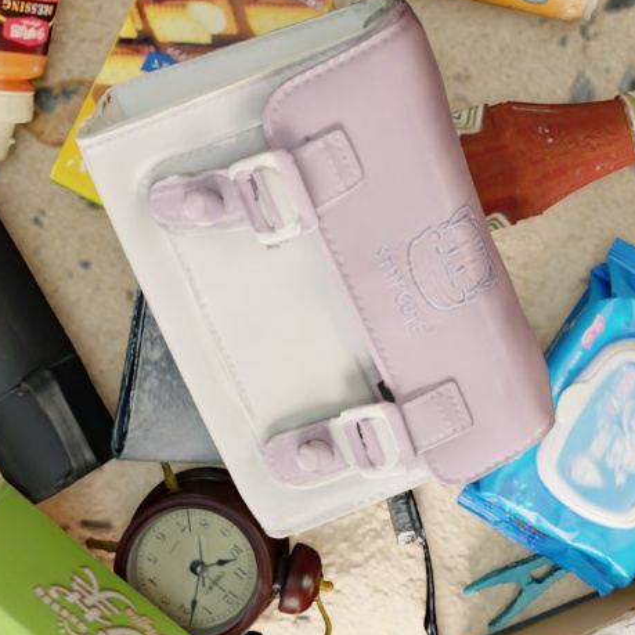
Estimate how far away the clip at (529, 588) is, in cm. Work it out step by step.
Edges: (487, 625), (567, 571)
Real span ~ 4.8 cm
Span in the image = sqrt((567 - 487)**2 + (625 - 571)**2) = 97 px
Focal length ~ 1270 px
Depth = focal length * real span / span in the image = 1270 * 4.8 / 97 = 62.8 cm
